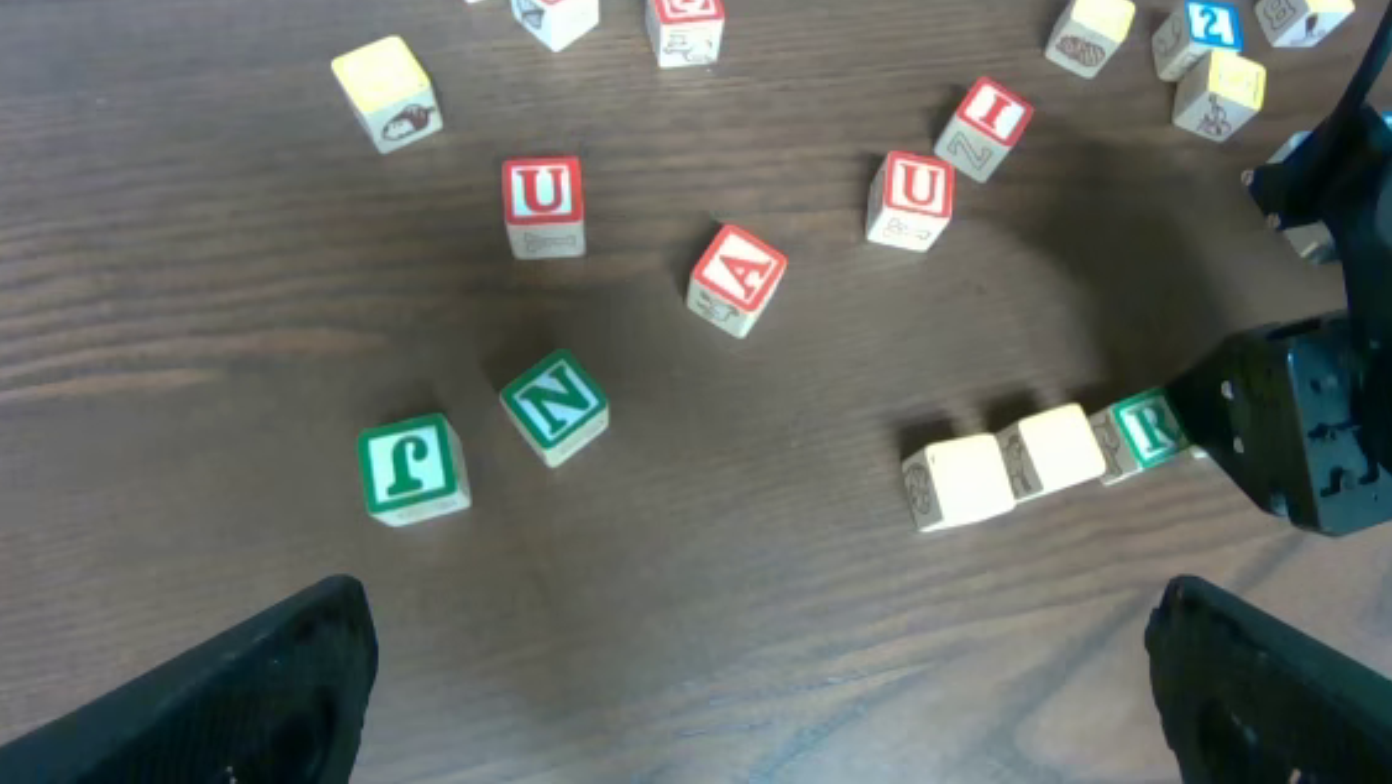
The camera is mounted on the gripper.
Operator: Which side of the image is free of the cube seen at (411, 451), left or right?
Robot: right
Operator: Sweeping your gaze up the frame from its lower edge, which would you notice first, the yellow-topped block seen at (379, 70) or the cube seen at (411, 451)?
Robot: the cube
